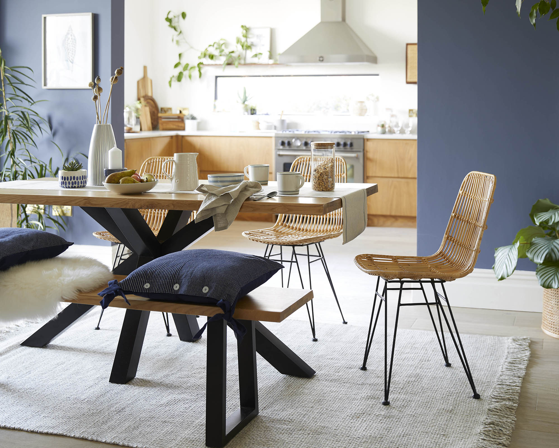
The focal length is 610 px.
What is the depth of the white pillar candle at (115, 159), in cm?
255.1
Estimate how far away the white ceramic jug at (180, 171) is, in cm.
238.3
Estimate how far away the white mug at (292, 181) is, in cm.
227.0
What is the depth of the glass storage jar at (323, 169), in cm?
238.1
